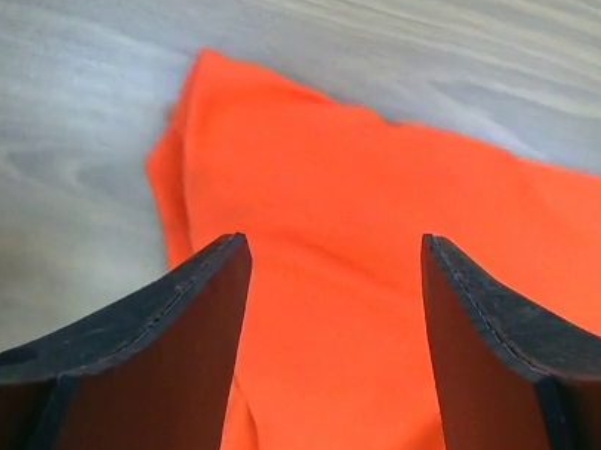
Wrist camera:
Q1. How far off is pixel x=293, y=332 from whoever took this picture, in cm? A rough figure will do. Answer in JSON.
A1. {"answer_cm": 26}

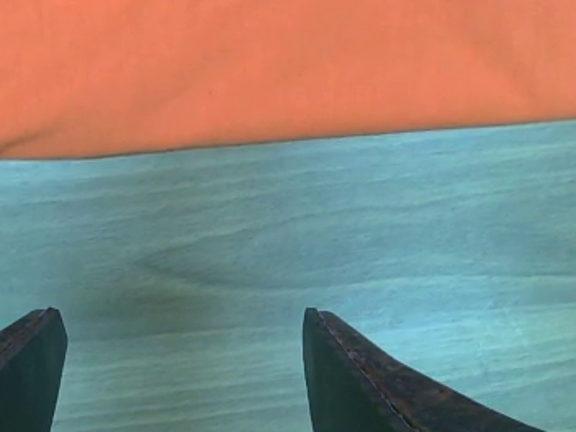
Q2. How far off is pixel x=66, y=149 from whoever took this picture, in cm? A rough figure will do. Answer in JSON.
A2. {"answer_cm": 19}

